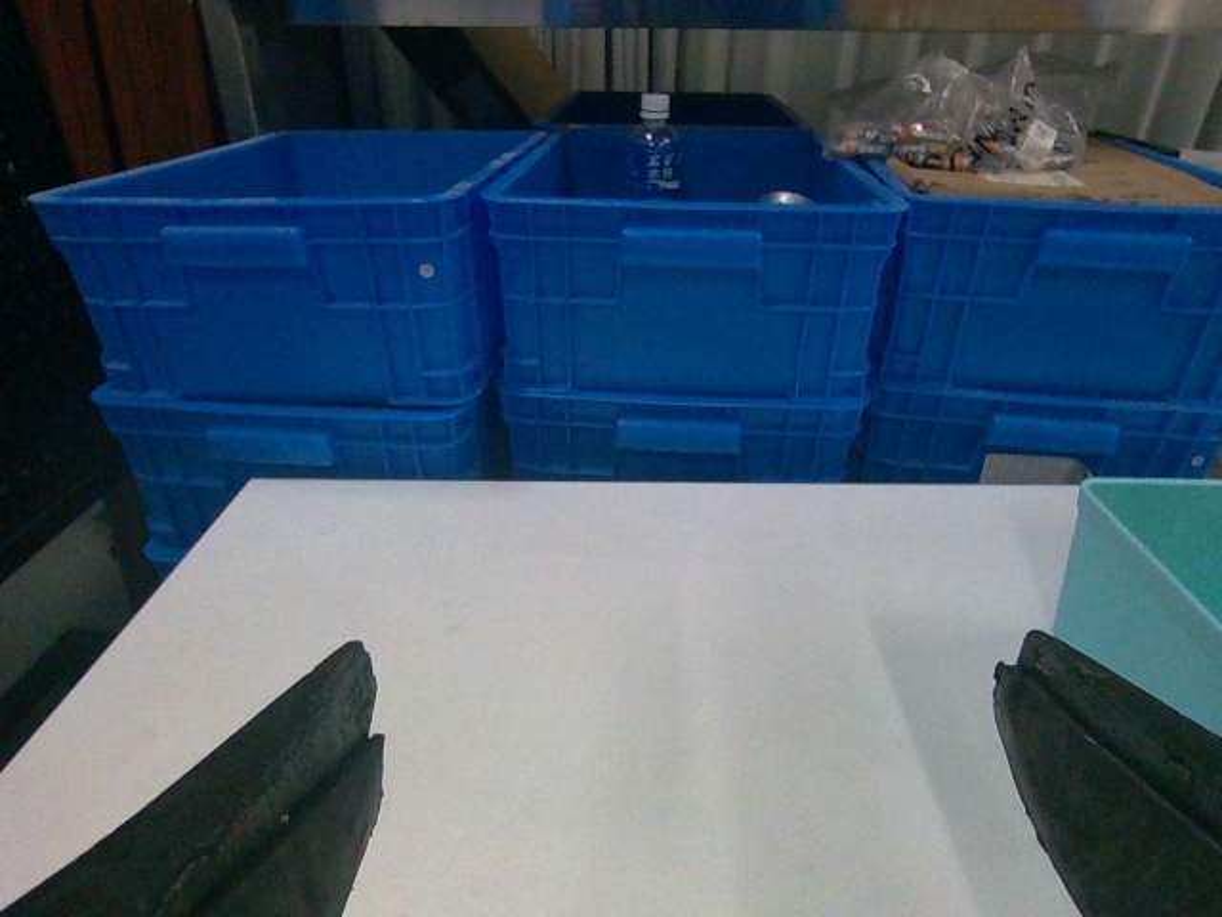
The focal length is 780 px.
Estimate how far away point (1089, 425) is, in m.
0.658
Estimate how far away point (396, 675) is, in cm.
44.3
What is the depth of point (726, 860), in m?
0.343
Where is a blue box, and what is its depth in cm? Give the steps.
Pixel: (312, 266)
Edge pixels: (71, 268), (495, 268)
Size in the image = 495 - 71 = 424 px
True size ≈ 31.2 cm
Distance = focal length · true size / size in the image = 780 · 31.2 / 424 = 57.4 cm
